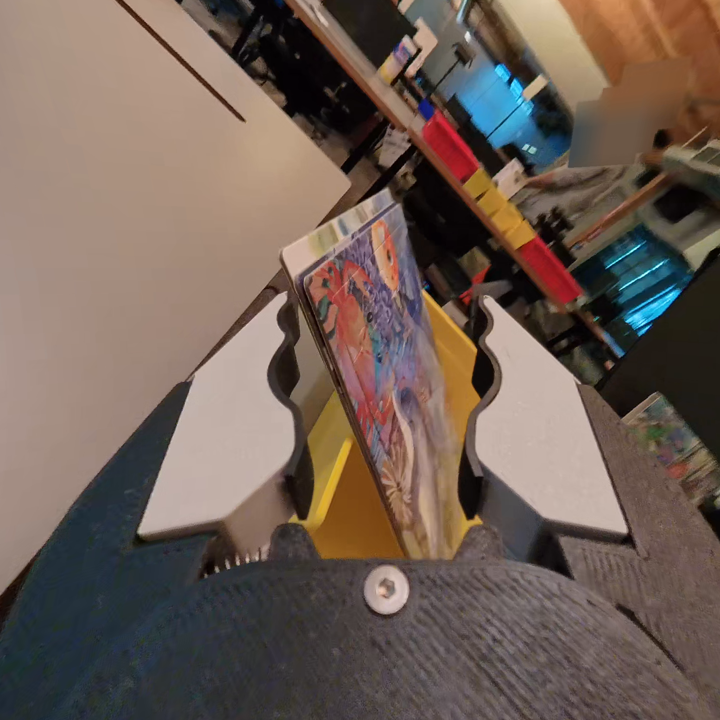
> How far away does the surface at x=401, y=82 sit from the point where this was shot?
The range from the camera to the surface at x=401, y=82 is 3636 millimeters.
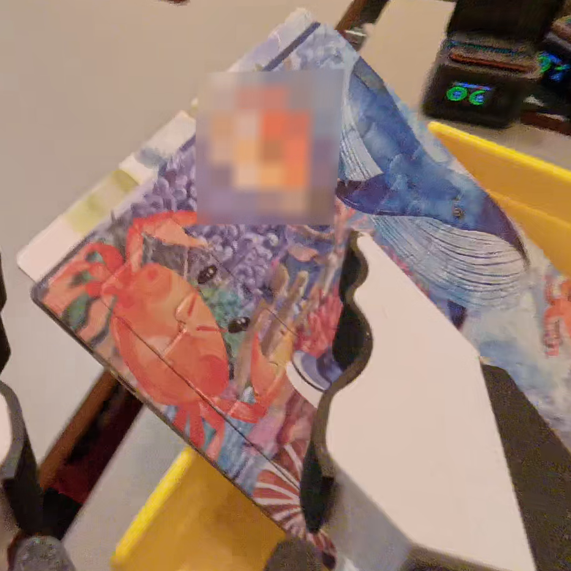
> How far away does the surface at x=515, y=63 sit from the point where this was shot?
The range from the camera to the surface at x=515, y=63 is 444 millimeters.
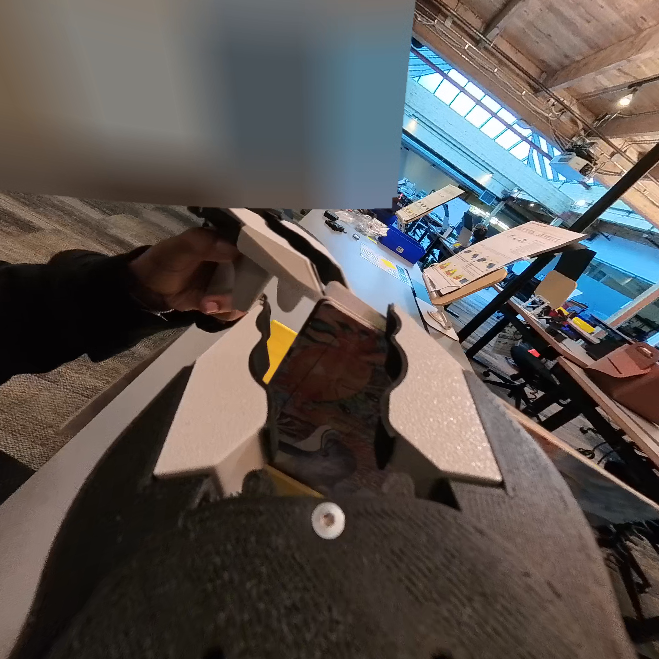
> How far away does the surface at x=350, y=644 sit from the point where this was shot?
The range from the camera to the surface at x=350, y=644 is 38 millimeters.
